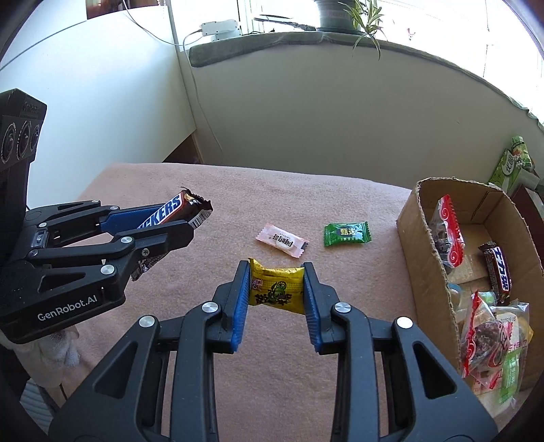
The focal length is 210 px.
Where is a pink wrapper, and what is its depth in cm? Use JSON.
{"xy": [272, 235], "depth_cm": 20.6}
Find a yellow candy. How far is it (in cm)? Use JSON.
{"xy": [276, 287], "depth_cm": 10.4}
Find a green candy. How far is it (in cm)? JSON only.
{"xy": [356, 232], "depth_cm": 19.4}
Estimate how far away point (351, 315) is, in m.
0.071
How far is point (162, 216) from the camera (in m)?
0.128
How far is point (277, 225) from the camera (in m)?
0.217
